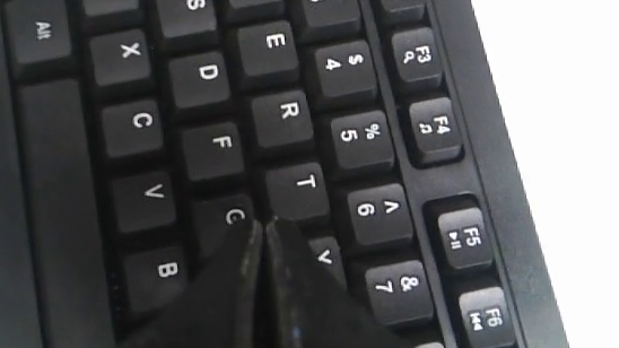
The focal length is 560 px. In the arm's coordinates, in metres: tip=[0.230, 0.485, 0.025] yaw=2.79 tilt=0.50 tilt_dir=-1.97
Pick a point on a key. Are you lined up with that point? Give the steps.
Key: pixel (37, 26)
Where the gripper would land: (259, 280)
Gap right in the picture ≈ -0.059 m
Gap up in the picture ≈ 0.064 m
Picture right, in the arm's axes = (cos(yaw), sin(yaw)) = (cos(2.79), sin(2.79)) = (-0.939, 0.344)
Picture up, in the arm's axes = (-sin(yaw), cos(yaw)) = (-0.344, -0.939)
Move = gap right × picture right + gap up × picture up = -0.059 × (-0.939, 0.344) + 0.064 × (-0.344, -0.939) = (0.033, -0.080) m
Target = tip + move = (0.230, 0.485) + (0.033, -0.080) = (0.263, 0.405) m
Length of the move = √(0.033² + (-0.080)²) = 0.087 m
Lined up (within 0.02 m)? 0.087 ≥ 0.02, so no
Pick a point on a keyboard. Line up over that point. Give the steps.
Keyboard: pixel (183, 62)
Where the gripper would land: (259, 280)
Gap right in the picture ≈ -0.021 m
Gap up in the picture ≈ 0.055 m
Picture right, in the arm's axes = (cos(yaw), sin(yaw)) = (cos(2.79), sin(2.79)) = (-0.939, 0.344)
Picture up, in the arm's axes = (-sin(yaw), cos(yaw)) = (-0.344, -0.939)
Move = gap right × picture right + gap up × picture up = -0.021 × (-0.939, 0.344) + 0.055 × (-0.344, -0.939) = (0.001, -0.059) m
Target = tip + move = (0.230, 0.485) + (0.001, -0.059) = (0.231, 0.426) m
Length of the move = √(0.001² + (-0.059)²) = 0.059 m
Lined up before the move (within 0.02 m)? 0.059 ≥ 0.02, so no
